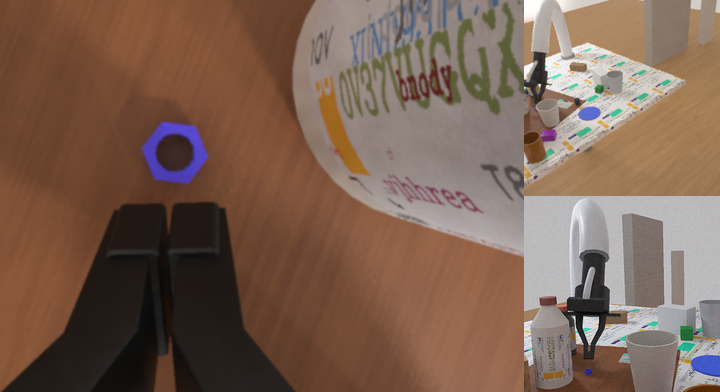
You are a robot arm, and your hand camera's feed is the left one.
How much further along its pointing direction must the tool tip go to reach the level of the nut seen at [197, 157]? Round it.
About 1 in.
